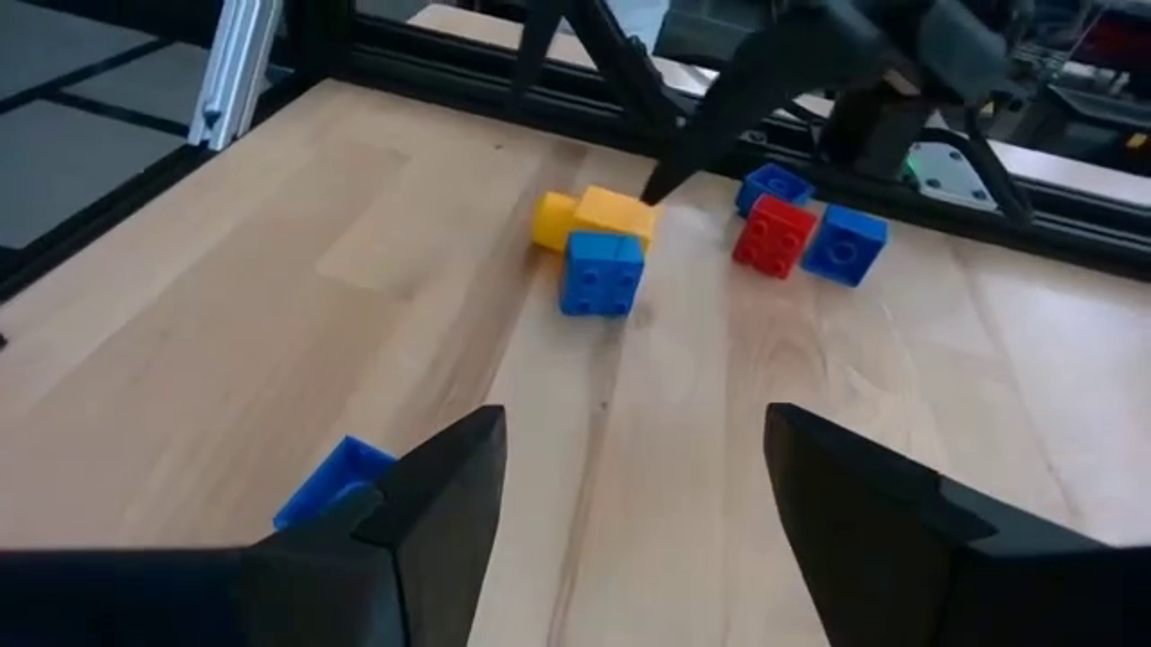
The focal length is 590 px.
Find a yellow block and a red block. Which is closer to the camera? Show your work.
Yellow block: pixel (594, 218), depth ≈ 26.5 cm
Red block: pixel (776, 234), depth ≈ 29.5 cm
Comparison: 26.5 < 29.5
Closer to the camera: yellow block
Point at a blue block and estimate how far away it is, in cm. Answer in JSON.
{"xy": [603, 272], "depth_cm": 24.7}
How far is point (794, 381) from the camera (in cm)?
25.6
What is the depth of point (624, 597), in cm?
17.8
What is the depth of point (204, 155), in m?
0.302
